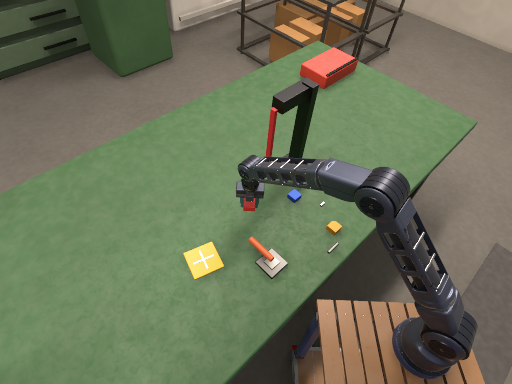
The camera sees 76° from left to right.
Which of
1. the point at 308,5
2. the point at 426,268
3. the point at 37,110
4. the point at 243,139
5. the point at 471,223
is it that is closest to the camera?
the point at 426,268

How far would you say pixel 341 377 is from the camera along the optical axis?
112.7cm

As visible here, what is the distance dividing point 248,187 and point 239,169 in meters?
0.091

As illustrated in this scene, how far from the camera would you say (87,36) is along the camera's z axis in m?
3.603

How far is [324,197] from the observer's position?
5.268 feet

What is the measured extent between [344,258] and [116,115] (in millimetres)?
2689

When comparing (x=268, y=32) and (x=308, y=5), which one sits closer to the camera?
(x=308, y=5)

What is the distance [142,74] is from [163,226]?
2.759 metres

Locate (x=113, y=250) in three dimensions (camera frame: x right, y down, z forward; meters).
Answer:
(-0.593, 0.244, 1.368)

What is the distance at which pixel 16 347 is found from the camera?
3.686ft

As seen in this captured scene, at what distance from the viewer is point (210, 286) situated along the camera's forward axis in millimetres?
1295

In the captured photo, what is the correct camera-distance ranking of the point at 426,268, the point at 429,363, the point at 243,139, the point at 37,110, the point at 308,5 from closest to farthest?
the point at 426,268
the point at 429,363
the point at 243,139
the point at 37,110
the point at 308,5

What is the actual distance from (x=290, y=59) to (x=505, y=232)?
214.0 cm

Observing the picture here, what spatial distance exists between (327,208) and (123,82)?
2.922 metres

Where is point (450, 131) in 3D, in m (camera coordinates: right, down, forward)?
(1.169, -0.364, 1.975)

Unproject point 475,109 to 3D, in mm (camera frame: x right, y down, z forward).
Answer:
(2386, -897, 3572)

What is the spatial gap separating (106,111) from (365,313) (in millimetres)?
2988

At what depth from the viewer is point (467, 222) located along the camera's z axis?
8.583 ft

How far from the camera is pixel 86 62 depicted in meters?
3.726

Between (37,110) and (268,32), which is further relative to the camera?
(268,32)

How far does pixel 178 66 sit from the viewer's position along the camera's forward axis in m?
3.778

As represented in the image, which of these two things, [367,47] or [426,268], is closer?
[426,268]

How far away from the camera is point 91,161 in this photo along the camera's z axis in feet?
5.475
